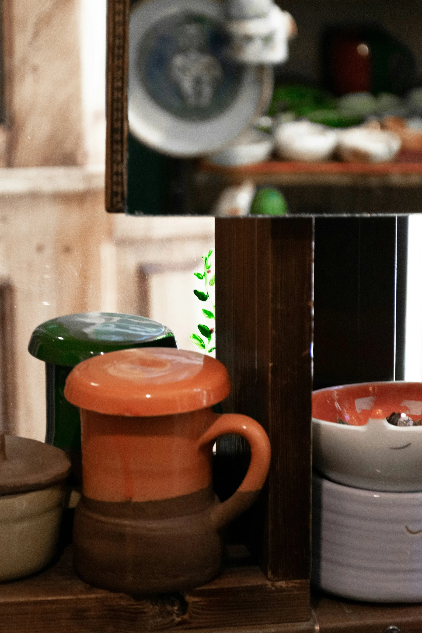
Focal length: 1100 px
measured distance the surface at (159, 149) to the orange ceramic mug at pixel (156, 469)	18.3 cm
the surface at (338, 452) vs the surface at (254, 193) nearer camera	The surface at (254, 193)
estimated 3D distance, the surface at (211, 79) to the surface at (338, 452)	24.1 cm
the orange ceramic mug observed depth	62.2 cm
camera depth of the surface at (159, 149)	56.2 cm
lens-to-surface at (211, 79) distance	53.9 cm
